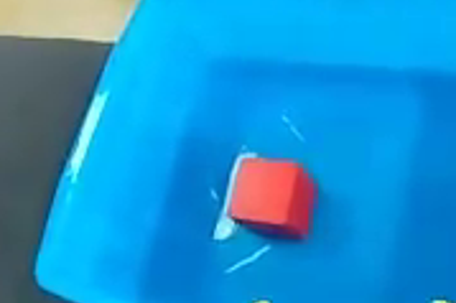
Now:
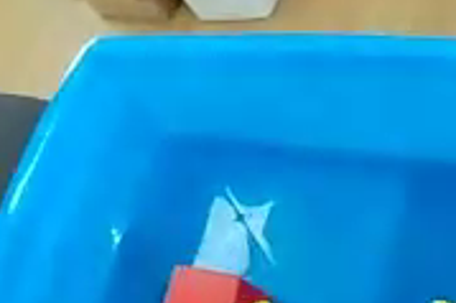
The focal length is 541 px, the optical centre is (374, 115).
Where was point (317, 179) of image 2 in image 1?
[345, 94]
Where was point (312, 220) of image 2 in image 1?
[343, 126]
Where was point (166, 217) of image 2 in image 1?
[215, 132]
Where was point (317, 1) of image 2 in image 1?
out of view
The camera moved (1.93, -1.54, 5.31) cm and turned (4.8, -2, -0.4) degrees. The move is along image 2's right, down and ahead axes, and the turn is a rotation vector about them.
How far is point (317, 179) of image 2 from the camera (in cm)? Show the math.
Match in image 1: (345, 94)
Lens distortion: small
Without the rotation = (345, 94) rotated by (-4.8, 2, 0.4) degrees = (364, 139)
Parallax in x = 364 − 317 = 47 px
Pixels from centre = 364 − 374 = -10 px
Depth = (focal length × move right − pixels from centre × move ahead) / parallax = (541 × 1.93 − (-10) × 5.31) / 47 = (1044.13 − (-53.1)) / 47 = 1097.23 / 47 = 23.3 cm
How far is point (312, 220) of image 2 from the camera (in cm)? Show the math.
Match in image 1: (343, 126)
Lens distortion: small
Without the rotation = (343, 126) rotated by (-4.8, 2, 0.4) degrees = (362, 171)
Parallax in x = 362 − 312 = 50 px
Pixels from centre = 362 − 374 = -12 px
Depth = (focal length × move right − pixels from centre × move ahead) / parallax = (541 × 1.93 − (-12) × 5.31) / 50 = (1044.13 − (-63.72)) / 50 = 1107.85 / 50 = 22.2 cm
